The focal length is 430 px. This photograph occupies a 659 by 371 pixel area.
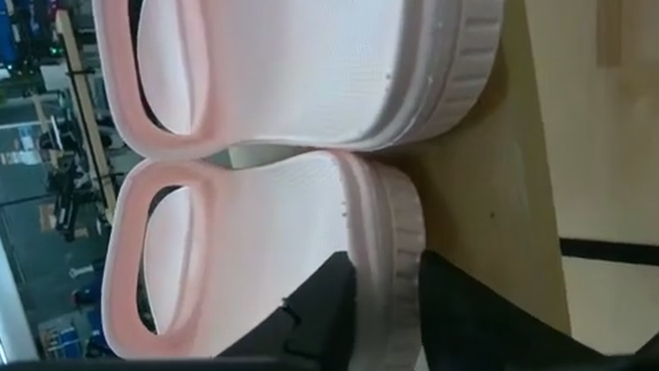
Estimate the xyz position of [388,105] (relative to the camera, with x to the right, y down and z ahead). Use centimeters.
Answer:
(1.2, -1.7, 9.0)

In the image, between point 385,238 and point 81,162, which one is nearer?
point 385,238

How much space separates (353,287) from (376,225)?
0.58 inches

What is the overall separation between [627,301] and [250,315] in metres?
0.208

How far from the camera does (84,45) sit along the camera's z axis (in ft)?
8.443

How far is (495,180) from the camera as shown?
9.8 cm

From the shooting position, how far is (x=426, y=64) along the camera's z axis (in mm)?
82

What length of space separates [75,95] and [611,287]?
2.806 meters

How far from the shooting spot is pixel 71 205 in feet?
9.199

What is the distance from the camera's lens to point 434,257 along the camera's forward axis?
10.0cm

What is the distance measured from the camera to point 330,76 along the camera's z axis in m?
0.109

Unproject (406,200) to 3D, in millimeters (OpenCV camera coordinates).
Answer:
(18, 3, 101)

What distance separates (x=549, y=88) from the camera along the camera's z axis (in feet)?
0.788

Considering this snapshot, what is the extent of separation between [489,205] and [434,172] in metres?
0.016

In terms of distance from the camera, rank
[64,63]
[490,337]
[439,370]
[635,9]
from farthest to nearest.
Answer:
[64,63], [635,9], [439,370], [490,337]

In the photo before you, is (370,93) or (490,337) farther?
(370,93)

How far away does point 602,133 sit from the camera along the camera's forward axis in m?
0.222

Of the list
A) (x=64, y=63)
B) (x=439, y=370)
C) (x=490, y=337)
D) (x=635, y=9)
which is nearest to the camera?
(x=490, y=337)

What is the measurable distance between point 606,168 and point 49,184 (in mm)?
3266

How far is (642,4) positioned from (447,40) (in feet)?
0.583

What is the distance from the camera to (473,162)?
3.99 inches

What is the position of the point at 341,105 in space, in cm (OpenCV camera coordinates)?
(0.3, -1.9, 10.6)

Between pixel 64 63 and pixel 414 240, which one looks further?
pixel 64 63
